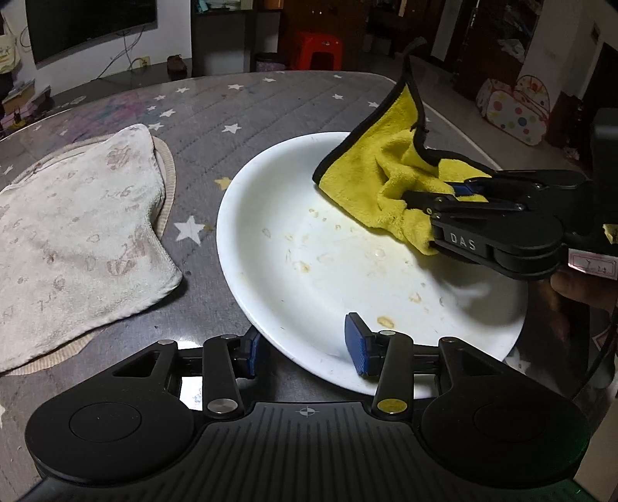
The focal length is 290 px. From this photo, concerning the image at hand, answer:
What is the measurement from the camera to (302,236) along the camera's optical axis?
21.5 cm

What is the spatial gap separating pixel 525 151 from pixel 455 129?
8.963 feet

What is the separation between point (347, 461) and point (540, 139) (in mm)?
3404

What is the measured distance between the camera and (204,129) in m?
0.308

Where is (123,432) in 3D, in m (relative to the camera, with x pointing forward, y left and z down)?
(0.044, 0.040, 0.039)

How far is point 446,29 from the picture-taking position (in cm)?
300.2

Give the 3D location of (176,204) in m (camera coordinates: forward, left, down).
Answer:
(0.228, 0.112, -0.042)

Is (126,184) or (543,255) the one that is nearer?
(543,255)

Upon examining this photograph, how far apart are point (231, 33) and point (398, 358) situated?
2.190m

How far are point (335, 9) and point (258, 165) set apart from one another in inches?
91.22

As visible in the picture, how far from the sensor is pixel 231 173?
25.9 centimetres

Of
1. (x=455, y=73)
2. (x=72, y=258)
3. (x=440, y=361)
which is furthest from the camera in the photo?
(x=455, y=73)

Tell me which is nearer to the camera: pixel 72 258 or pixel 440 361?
pixel 440 361

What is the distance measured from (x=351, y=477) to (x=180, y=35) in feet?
7.706

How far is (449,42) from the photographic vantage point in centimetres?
310.5

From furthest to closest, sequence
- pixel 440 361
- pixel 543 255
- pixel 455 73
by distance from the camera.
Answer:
1. pixel 455 73
2. pixel 543 255
3. pixel 440 361

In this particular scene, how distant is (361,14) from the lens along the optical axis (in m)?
1.703

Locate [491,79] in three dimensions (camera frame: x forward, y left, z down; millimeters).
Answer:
(2283, -2051, -1932)

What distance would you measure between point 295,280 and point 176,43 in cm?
224.8

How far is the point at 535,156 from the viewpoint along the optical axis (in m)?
2.133

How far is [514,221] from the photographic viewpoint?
124 millimetres

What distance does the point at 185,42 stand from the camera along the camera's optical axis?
1.542 meters

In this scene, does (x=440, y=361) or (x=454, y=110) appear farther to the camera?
(x=454, y=110)
